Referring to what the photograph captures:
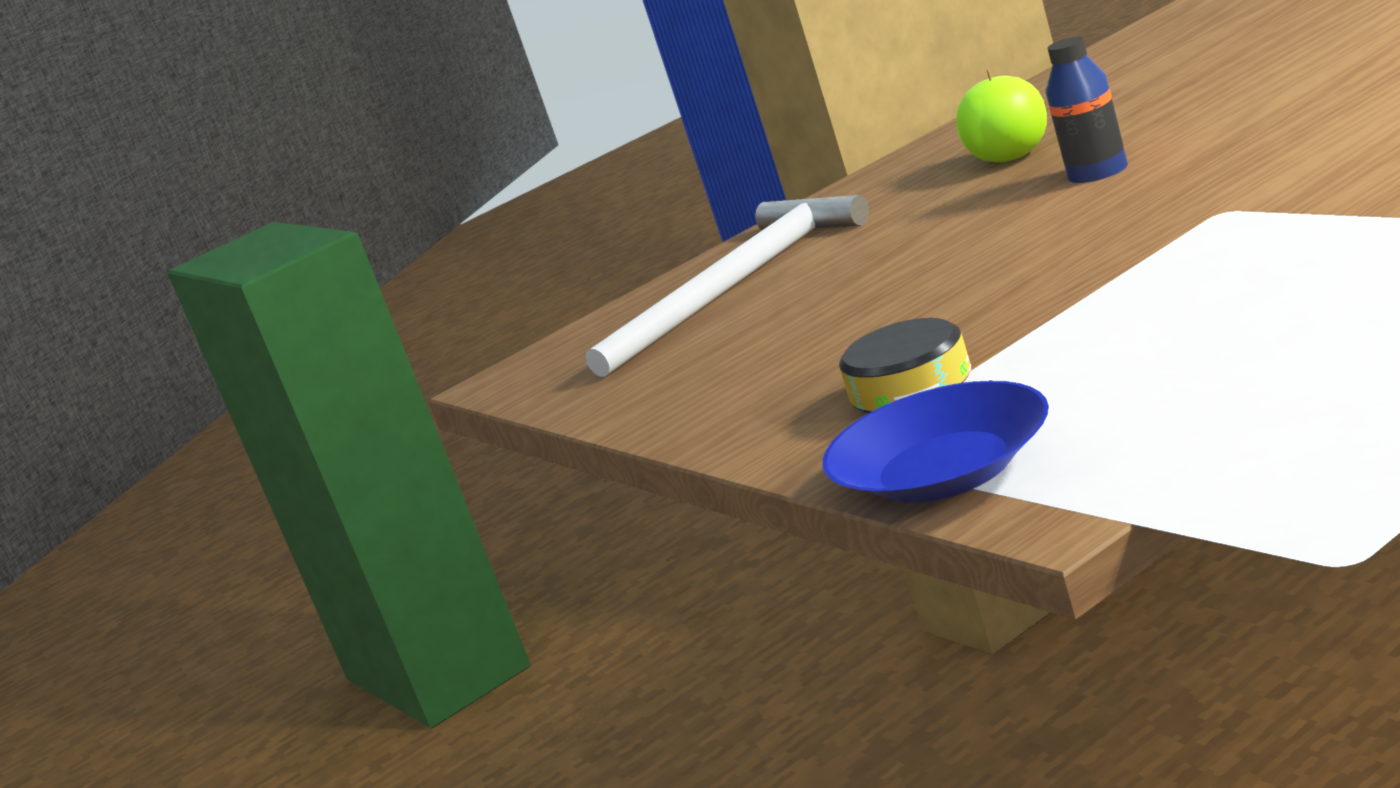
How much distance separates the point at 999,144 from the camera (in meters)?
1.684

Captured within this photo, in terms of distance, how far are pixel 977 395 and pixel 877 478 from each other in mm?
90

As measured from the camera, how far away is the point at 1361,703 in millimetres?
2276

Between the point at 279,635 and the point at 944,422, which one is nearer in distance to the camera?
the point at 944,422

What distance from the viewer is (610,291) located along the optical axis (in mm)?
4802

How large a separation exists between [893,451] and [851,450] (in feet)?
0.090

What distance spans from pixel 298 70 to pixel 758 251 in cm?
397.1

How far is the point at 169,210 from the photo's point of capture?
481.9cm

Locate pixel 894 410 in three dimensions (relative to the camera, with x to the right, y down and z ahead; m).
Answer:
(0.124, 0.011, 1.225)

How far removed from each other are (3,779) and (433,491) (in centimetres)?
101.7

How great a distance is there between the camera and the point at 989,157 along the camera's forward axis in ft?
5.580

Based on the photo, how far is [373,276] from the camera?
2813mm

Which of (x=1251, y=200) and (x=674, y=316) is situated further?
(x=674, y=316)

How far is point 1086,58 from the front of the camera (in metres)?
1.569

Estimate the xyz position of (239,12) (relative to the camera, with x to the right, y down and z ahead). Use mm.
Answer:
(-1241, -1028, 5165)

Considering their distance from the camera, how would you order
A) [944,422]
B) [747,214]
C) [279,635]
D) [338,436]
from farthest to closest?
[747,214], [279,635], [338,436], [944,422]

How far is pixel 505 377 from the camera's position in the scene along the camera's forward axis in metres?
1.608
